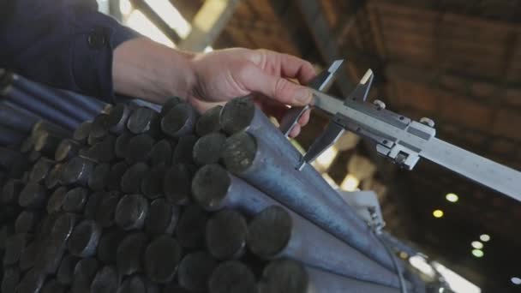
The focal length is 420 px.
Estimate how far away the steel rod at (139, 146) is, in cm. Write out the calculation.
Endpoints: (126, 147), (152, 147)
True size ≈ 2.5 cm
Size in the image = 152 − 126 = 26 px
Depth = focal length × true size / size in the image = 420 × 2.5 / 26 = 40.4 cm
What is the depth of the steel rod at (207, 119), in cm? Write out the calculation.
Endpoints: (222, 106), (198, 135)
True size ≈ 3.3 cm
Size in the image = √((222 − 198)² + (135 − 106)²) = 38 px
Depth = focal length × true size / size in the image = 420 × 3.3 / 38 = 36.5 cm
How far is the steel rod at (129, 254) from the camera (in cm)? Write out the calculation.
Endpoints: (137, 232), (125, 275)
True size ≈ 3.6 cm
Size in the image = √((137 − 125)² + (275 − 232)²) = 45 px
Depth = focal length × true size / size in the image = 420 × 3.6 / 45 = 33.6 cm
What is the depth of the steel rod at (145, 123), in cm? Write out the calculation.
Endpoints: (127, 122), (158, 121)
True size ≈ 3.0 cm
Size in the image = √((158 − 127)² + (122 − 121)²) = 31 px
Depth = focal length × true size / size in the image = 420 × 3.0 / 31 = 40.6 cm
